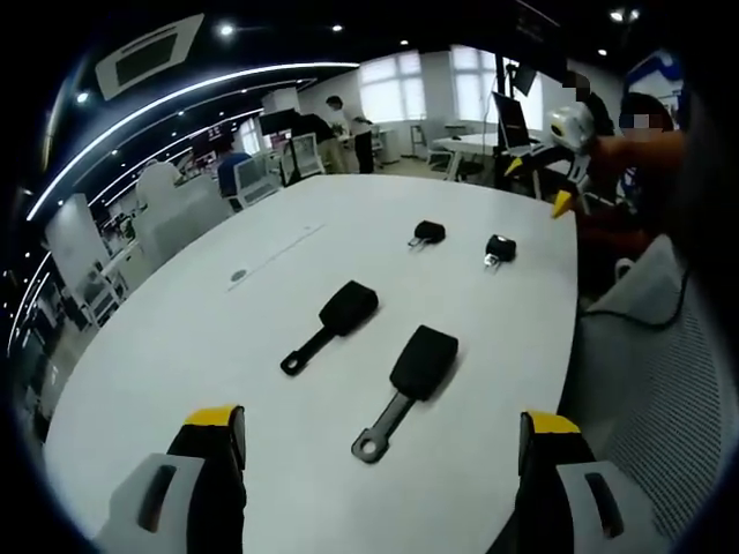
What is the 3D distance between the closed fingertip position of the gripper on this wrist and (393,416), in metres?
0.114

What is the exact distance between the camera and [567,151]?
0.264 metres

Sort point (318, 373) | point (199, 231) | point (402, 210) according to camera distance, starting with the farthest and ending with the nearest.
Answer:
point (199, 231), point (402, 210), point (318, 373)

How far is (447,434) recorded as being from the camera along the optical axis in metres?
0.196

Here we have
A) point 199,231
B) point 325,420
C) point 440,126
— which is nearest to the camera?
point 325,420

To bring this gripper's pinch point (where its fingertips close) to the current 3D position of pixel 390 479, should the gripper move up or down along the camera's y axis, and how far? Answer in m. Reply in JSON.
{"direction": "down", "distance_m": 0.103}

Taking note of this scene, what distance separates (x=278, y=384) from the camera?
0.255 m

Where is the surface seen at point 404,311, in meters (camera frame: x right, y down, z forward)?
(0.030, 0.020, 0.318)

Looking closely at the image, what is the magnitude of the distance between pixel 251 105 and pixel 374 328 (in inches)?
259.77

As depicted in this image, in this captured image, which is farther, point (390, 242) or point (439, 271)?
point (390, 242)

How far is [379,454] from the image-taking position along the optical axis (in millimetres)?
189

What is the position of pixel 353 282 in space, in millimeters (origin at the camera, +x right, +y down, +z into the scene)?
(-37, -18, 328)

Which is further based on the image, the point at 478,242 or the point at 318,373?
the point at 478,242

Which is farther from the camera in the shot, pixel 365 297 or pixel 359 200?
pixel 359 200

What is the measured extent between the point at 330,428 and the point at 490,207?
576 millimetres

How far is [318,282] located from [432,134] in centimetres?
449.6

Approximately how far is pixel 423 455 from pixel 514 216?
20.87 inches

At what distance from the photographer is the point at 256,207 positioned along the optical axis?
0.798 m

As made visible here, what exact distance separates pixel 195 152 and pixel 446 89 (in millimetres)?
5320

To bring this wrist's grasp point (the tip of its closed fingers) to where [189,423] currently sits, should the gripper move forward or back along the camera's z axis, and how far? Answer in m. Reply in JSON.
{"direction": "back", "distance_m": 0.047}

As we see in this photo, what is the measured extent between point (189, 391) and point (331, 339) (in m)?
0.231

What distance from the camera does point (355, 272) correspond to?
394 millimetres

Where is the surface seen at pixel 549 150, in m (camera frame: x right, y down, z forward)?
(0.279, -0.241, 0.283)

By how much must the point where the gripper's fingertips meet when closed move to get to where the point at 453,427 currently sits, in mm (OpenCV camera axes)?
(64, 66, 84)

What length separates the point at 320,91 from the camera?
3834 mm

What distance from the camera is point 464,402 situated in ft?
0.713

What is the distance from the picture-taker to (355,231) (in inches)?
19.93
